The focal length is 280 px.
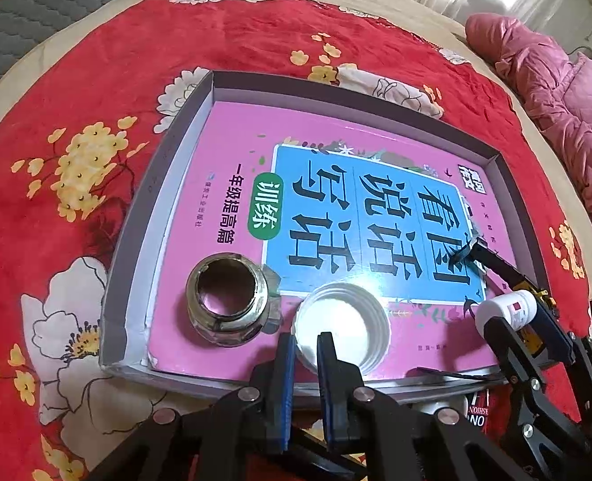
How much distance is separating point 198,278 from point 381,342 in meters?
0.10

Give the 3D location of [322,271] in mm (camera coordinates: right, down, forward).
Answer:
(15, 18, 158)

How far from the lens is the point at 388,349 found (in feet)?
0.42

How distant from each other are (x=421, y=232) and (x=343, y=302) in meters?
0.09

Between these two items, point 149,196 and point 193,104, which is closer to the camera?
point 149,196

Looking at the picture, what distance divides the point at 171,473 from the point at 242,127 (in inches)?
8.50

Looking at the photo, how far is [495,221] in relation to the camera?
217 mm

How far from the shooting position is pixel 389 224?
18.3 cm

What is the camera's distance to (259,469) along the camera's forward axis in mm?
107

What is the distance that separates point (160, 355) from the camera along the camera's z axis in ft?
0.39

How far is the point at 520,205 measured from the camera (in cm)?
20.3

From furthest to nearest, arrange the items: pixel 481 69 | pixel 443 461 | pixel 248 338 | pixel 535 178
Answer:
pixel 481 69
pixel 535 178
pixel 248 338
pixel 443 461

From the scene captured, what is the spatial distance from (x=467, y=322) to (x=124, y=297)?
21.4cm

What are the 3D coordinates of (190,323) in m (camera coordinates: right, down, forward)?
(-0.055, 0.042, 0.130)

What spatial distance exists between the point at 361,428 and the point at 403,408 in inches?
0.58

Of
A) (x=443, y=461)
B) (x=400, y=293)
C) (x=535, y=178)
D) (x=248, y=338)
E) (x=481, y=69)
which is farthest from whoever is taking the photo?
(x=481, y=69)

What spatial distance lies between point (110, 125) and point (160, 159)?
0.322ft

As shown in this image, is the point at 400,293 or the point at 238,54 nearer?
the point at 400,293

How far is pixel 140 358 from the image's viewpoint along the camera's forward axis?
4.49 inches

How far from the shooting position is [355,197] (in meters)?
0.19

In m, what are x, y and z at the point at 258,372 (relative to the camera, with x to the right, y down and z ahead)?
(-0.014, 0.046, 0.088)

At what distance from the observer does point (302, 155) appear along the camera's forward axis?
0.653ft

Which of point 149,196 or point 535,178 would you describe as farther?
point 535,178
